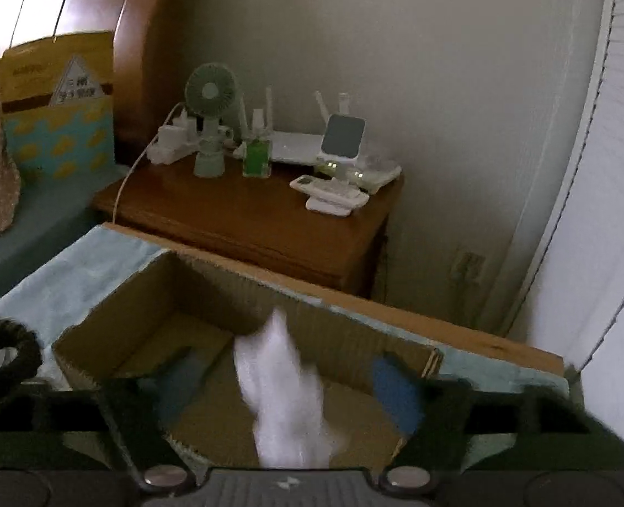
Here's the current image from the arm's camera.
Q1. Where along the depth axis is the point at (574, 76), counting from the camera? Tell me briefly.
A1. The camera is 608 mm from the point at (574, 76).

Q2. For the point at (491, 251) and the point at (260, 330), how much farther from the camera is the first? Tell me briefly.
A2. Looks like 558 mm.

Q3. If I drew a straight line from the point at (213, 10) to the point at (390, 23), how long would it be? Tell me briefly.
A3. Roughly 410 mm.

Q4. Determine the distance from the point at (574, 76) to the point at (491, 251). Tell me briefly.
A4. That's roughly 432 mm.

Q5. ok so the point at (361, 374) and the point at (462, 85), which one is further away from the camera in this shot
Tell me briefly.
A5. I'd go with the point at (462, 85).

